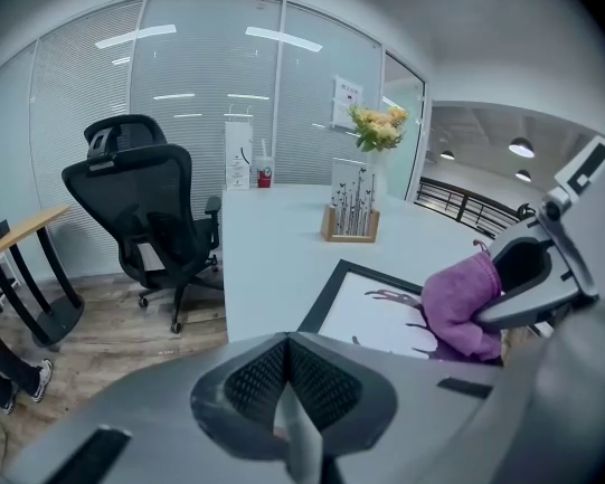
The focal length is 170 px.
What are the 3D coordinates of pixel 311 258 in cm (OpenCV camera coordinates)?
(1.3, 2.4, 24.2)

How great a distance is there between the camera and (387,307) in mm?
160

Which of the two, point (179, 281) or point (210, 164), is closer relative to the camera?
point (179, 281)

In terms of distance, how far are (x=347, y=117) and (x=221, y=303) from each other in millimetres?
1910

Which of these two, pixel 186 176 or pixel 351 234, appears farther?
pixel 186 176

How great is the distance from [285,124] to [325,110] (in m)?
0.413

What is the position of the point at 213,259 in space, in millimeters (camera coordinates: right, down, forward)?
(-718, 142, 1241)

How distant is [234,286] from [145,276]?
791 mm

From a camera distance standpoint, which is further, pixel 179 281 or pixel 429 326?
pixel 179 281

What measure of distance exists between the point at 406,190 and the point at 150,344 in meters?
3.112

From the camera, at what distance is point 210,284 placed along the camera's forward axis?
1.035 m

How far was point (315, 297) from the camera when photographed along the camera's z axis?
0.563 feet

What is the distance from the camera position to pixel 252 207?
0.446 m

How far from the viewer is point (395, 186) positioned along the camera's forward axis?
2.118 metres

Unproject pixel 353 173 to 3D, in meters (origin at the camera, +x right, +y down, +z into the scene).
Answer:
(0.093, -0.122, 0.289)

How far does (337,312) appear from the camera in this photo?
150 mm

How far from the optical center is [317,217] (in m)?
0.422

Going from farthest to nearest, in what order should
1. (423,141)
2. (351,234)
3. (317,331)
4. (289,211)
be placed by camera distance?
(423,141), (289,211), (351,234), (317,331)

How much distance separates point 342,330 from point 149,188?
668mm

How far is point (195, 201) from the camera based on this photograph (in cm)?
116.2

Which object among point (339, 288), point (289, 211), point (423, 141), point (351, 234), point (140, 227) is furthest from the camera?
point (423, 141)

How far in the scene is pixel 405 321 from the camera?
145 mm

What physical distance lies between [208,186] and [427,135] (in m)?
2.783
